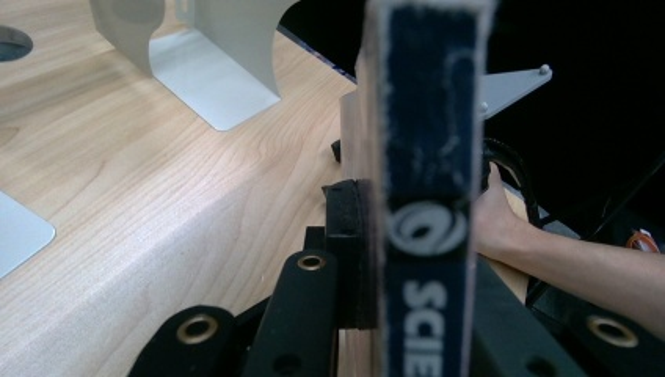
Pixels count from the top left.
Checking: how far is the spot at 206,256 from my camera right now?
A) 346 millimetres
B) 246 millimetres
C) 175 millimetres
B
which one closer to camera, the spot at 146,269 or the spot at 287,46?
A) the spot at 146,269
B) the spot at 287,46
A
Which is farther from the spot the photo was taken from, the spot at 203,291 or the spot at 314,219?
A) the spot at 203,291
B) the spot at 314,219
B
Depth reading at the spot at 112,22?
A) 640 millimetres
B) 282 millimetres
C) 425 millimetres
B
